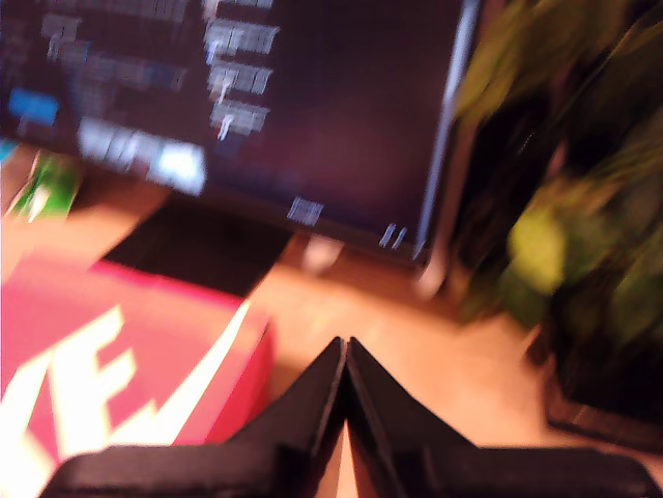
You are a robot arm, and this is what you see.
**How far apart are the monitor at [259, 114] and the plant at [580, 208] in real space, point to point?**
about 24.6 centimetres

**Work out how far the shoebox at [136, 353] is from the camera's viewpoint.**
about 32.6 centimetres

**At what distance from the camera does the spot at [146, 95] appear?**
about 41.6 centimetres

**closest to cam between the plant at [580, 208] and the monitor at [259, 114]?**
the plant

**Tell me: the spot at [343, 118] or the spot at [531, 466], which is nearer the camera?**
the spot at [531, 466]

